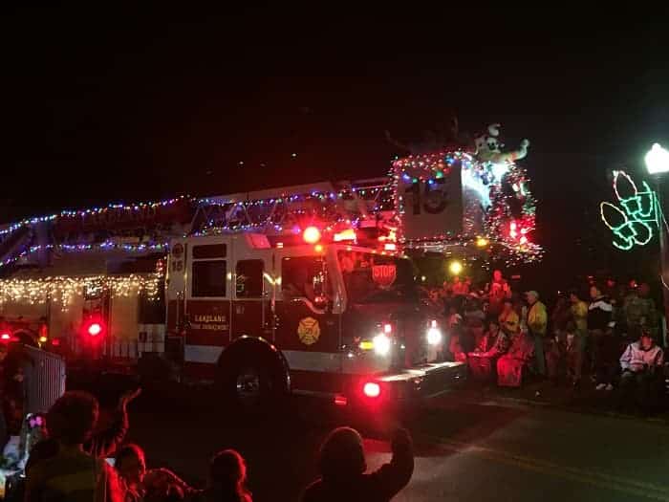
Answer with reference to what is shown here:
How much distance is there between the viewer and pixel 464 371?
360 inches

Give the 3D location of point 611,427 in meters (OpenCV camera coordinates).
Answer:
(3.65, 2.33, 8.50)

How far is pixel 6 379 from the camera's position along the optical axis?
210 inches

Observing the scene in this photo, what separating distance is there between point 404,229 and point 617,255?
826cm

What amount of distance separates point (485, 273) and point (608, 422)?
709cm

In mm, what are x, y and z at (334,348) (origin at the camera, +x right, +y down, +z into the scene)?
(-6, 1240, 8203)

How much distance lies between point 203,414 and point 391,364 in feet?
10.1

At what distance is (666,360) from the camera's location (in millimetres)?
9961

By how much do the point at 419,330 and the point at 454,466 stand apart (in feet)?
7.75

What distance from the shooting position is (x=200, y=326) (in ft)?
30.9

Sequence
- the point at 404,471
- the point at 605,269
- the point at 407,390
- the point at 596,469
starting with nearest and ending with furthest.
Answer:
the point at 404,471 → the point at 596,469 → the point at 407,390 → the point at 605,269

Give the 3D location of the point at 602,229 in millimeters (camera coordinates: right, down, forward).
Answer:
(6281, -515, 15109)

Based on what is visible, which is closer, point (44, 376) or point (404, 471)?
point (404, 471)

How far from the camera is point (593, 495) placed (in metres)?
5.73

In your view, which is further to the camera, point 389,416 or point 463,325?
point 463,325

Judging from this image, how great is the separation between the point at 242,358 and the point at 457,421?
10.2 feet

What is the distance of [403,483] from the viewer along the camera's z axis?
3.09 meters

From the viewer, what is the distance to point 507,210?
8992 mm

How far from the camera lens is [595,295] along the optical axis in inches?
456

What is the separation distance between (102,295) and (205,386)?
2.55 m

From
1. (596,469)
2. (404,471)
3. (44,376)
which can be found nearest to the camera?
(404,471)

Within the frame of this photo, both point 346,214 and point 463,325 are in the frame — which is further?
point 463,325

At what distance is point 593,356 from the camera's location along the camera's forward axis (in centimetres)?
1138
